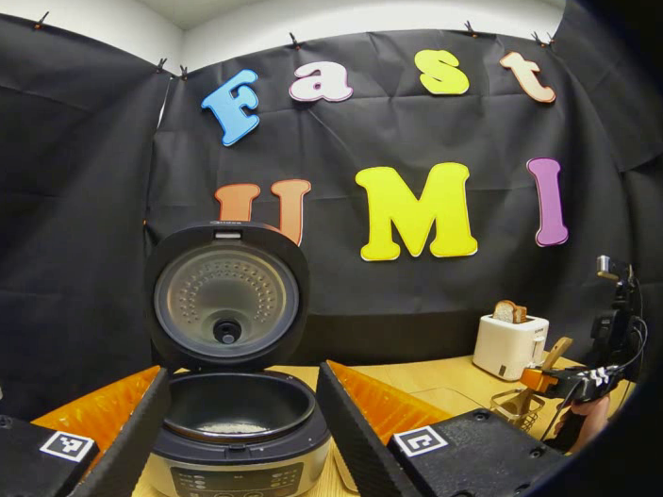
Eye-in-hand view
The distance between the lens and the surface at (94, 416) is 2.7 inches.
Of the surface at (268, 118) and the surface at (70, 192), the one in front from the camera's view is the surface at (70, 192).
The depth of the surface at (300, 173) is 35.1 inches.
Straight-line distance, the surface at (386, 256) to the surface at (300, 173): 15.0 inches.
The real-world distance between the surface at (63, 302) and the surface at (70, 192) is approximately 15.6 inches.
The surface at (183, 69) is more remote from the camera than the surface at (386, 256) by 7.8 inches.
